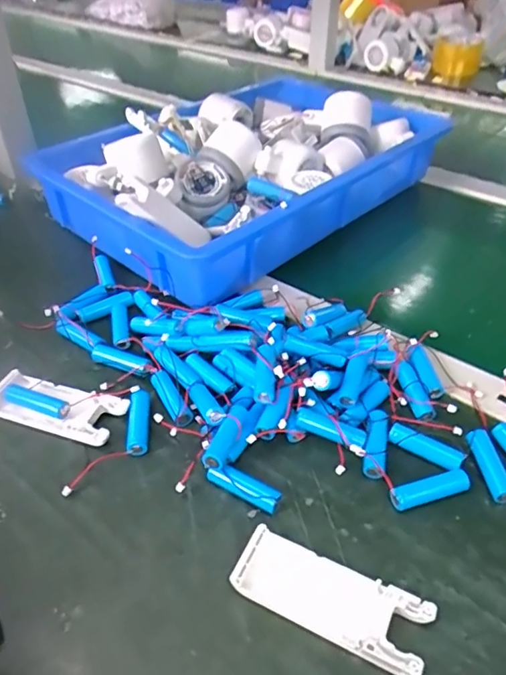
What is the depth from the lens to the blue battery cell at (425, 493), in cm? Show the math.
Edges: (391, 501), (468, 477)
Physical size across the line of sight ≈ 5.2 cm
Size in the image = sqrt((468 - 391)^2 + (501 - 477)^2) = 81 px
Focal length ≈ 530 px
Depth = focal length * physical size / size in the image = 530 * 5.2 / 81 = 34.0 cm
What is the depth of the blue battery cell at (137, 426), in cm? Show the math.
Edges: (141, 388), (135, 456)
Physical size across the line of sight ≈ 4.9 cm
Size in the image = sqrt((141 - 135)^2 + (456 - 388)^2) = 68 px
Depth = focal length * physical size / size in the image = 530 * 4.9 / 68 = 38.2 cm
